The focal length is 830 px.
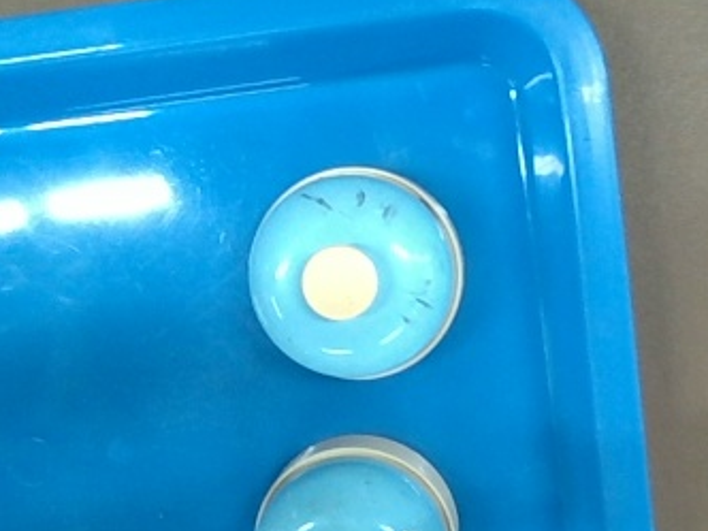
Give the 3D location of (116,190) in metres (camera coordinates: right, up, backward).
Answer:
(-0.074, 0.023, -0.275)

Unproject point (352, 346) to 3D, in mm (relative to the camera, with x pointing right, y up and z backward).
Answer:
(0, -22, -229)

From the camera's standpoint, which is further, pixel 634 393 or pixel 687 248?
pixel 687 248

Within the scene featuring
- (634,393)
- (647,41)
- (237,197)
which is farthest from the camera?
(237,197)

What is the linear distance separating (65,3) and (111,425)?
5.30 inches

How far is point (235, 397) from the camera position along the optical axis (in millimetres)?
274

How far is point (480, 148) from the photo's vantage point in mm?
254

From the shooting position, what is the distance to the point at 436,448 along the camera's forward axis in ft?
0.867

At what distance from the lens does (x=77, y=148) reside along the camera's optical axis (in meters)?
0.276

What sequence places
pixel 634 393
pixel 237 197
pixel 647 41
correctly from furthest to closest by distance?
1. pixel 237 197
2. pixel 647 41
3. pixel 634 393

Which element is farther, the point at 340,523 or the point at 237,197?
the point at 237,197

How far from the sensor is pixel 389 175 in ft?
0.805

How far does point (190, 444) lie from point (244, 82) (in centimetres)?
11.7

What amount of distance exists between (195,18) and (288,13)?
0.026 m

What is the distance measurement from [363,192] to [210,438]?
0.334 ft

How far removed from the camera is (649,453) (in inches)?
10.00

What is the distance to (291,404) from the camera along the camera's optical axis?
271 millimetres

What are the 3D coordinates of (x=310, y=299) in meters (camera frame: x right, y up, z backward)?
(-0.011, -0.009, -0.223)

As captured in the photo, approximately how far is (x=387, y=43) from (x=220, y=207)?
0.074 metres

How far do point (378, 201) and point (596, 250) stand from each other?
0.062 m

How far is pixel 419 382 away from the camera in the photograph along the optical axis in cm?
26.3

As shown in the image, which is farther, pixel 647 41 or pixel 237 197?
pixel 237 197

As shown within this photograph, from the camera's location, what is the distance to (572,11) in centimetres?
21.9
